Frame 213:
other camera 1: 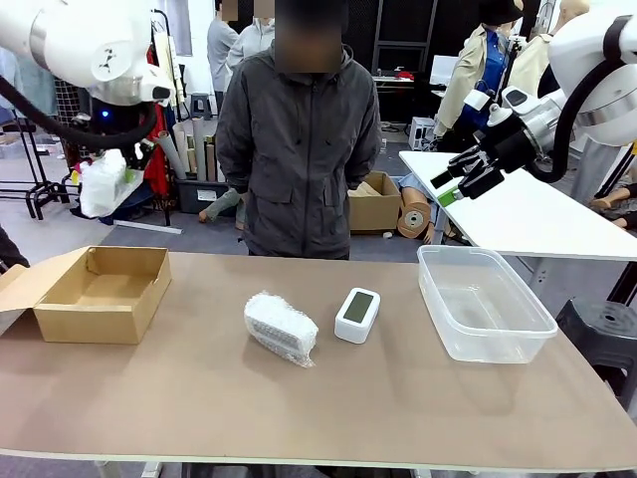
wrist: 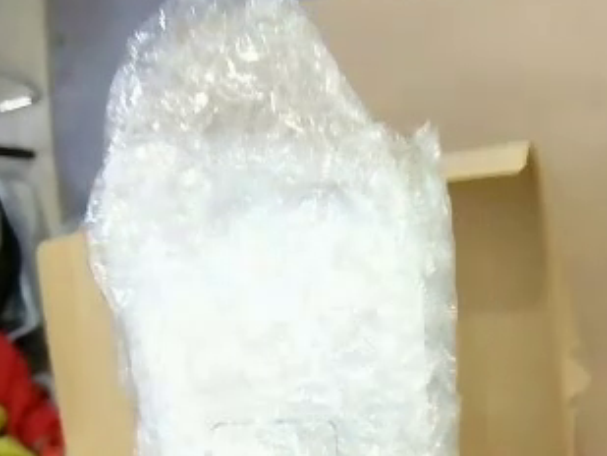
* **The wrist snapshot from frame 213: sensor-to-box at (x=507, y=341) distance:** 17 inches.
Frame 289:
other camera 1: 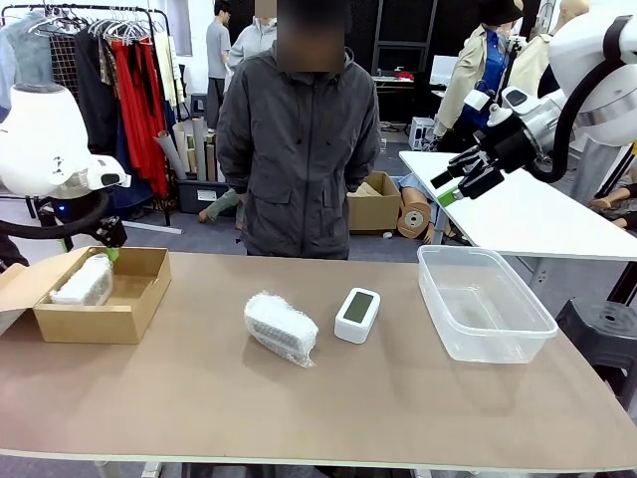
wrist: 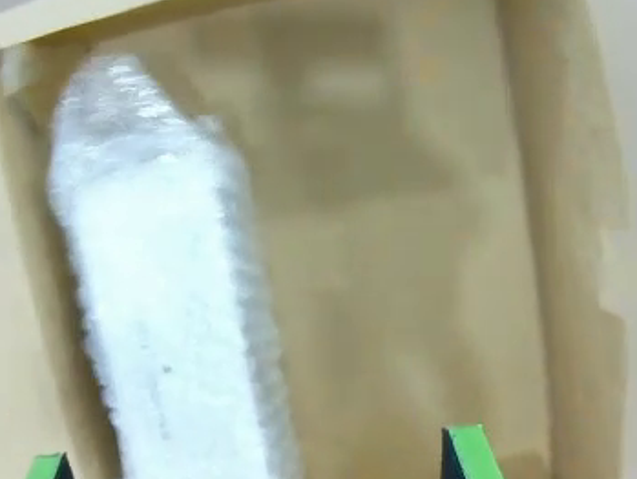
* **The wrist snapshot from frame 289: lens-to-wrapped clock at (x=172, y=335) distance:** 8 inches.
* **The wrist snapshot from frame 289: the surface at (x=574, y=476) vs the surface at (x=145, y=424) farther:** The surface at (x=574, y=476).
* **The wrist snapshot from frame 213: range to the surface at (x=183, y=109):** 4 inches.
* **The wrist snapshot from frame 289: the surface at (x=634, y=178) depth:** 11 inches.
